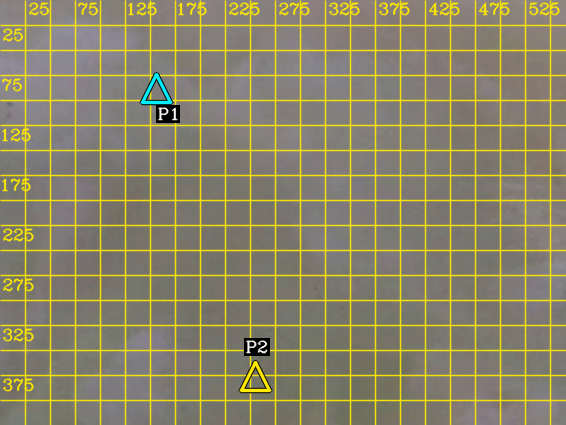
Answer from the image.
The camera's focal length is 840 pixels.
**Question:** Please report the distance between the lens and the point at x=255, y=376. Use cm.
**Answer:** approximately 10.7 cm

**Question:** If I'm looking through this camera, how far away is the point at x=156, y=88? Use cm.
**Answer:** approximately 10.4 cm

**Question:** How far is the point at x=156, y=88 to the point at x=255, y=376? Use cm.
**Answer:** approximately 3.8 cm

